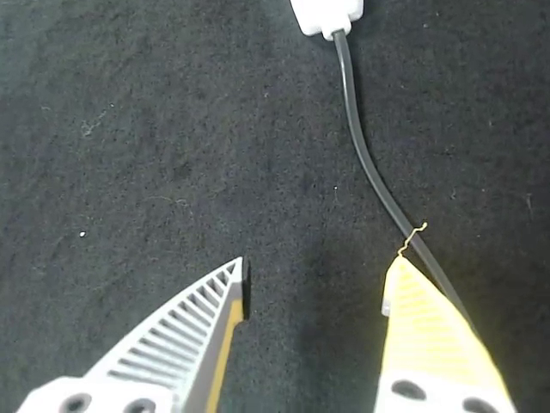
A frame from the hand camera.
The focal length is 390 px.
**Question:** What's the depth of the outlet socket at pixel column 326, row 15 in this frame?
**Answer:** 16.8 cm

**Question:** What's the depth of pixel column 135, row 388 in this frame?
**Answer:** 7.3 cm

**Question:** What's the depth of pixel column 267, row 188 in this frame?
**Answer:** 16.8 cm

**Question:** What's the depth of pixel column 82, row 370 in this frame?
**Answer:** 16.8 cm

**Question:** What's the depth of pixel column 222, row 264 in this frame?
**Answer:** 16.5 cm

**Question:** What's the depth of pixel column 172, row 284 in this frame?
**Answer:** 16.8 cm

